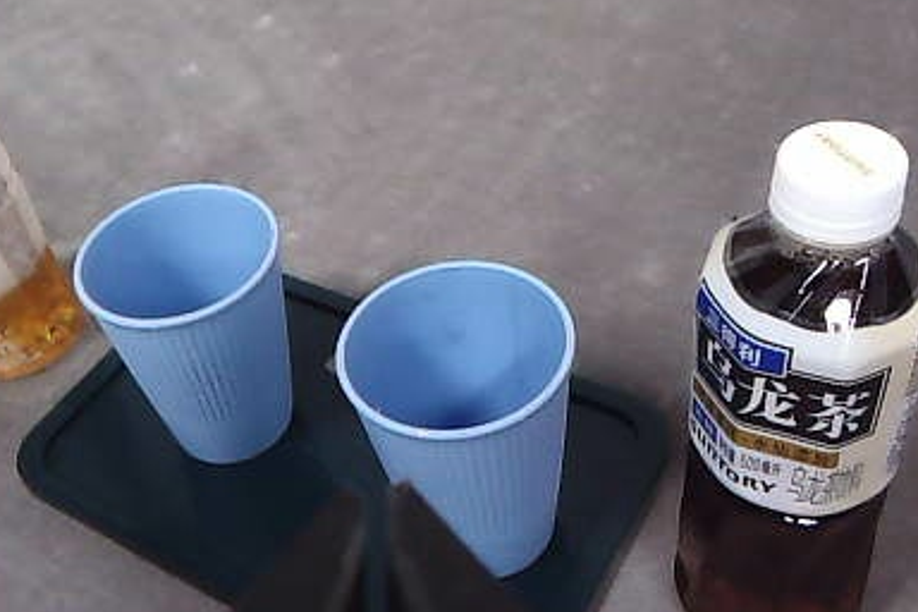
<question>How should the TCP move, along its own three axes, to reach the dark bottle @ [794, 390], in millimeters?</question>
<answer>107 millimetres to the right; 57 millimetres down; 140 millimetres forward.</answer>
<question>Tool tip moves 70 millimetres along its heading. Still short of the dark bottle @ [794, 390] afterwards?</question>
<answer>Yes.</answer>
